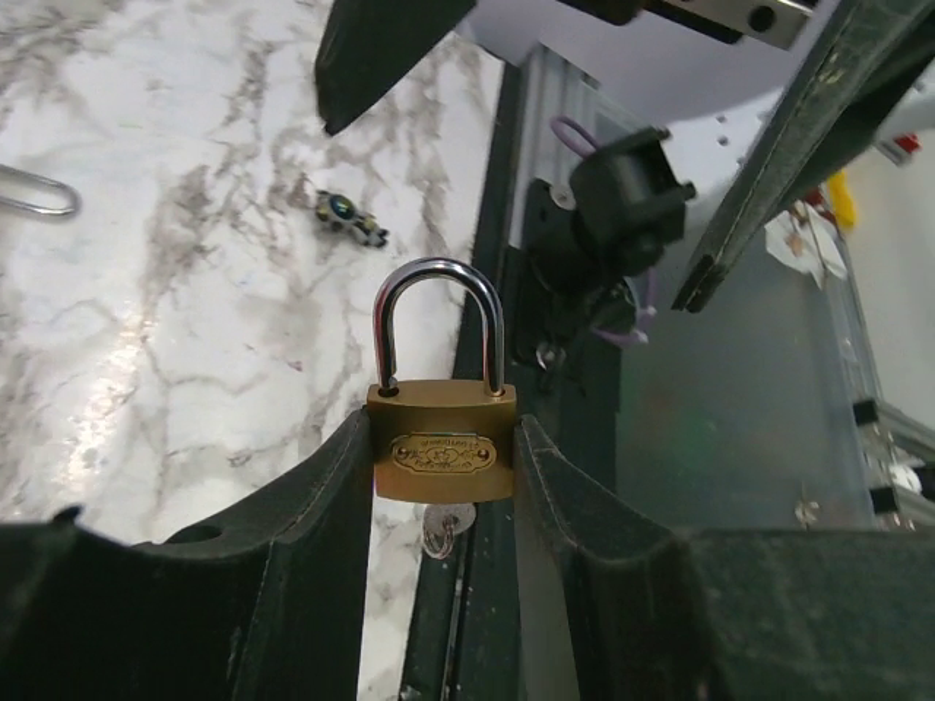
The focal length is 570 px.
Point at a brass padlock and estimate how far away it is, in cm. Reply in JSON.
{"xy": [440, 431], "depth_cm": 14.0}
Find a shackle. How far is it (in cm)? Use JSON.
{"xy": [424, 269], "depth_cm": 13.0}
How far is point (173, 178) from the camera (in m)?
0.37
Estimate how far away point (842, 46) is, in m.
0.08
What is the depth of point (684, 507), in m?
0.49
